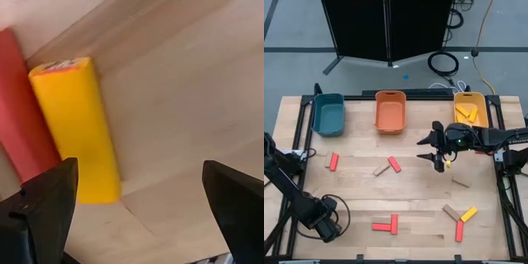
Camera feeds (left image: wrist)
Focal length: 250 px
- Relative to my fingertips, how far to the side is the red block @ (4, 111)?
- Estimate: 5.7 cm left.
